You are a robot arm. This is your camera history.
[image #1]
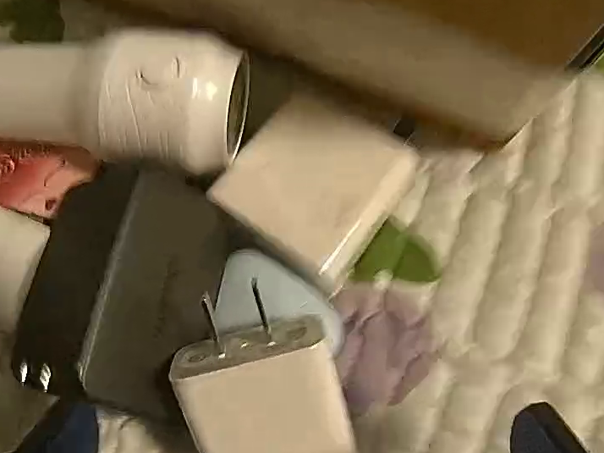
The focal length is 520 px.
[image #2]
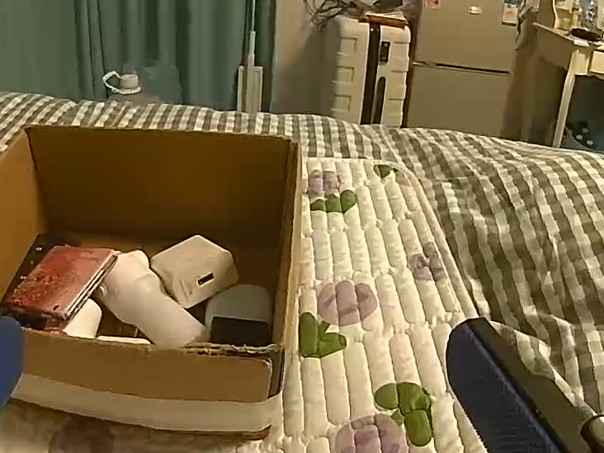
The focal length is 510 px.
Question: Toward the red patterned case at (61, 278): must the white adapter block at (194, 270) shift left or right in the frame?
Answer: left

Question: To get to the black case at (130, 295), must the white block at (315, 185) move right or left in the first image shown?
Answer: left

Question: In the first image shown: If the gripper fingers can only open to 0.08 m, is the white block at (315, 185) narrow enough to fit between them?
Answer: Yes.

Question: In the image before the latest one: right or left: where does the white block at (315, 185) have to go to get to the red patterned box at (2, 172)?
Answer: left

